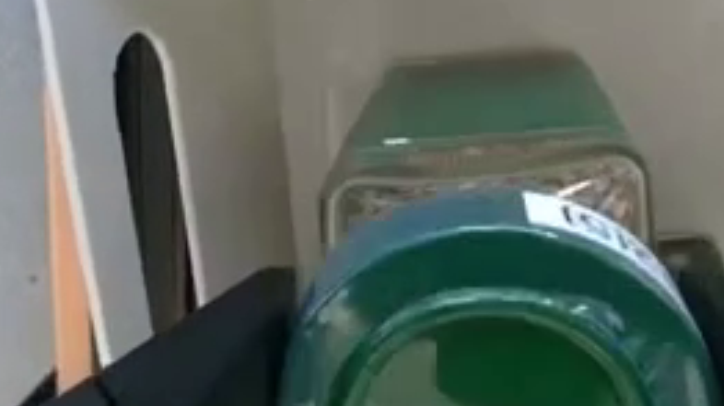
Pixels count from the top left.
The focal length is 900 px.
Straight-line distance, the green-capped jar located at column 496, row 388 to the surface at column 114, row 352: 6.3 cm.
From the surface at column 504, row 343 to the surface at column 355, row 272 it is 1.6 cm.
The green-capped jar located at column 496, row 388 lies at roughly 8.7 cm from the camera.
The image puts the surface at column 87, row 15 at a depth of 12.0 cm.
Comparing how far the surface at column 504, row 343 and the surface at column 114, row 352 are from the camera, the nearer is the surface at column 504, row 343.
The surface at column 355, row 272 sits 8.5 cm from the camera.
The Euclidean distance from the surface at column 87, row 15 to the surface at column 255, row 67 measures 6.6 cm.
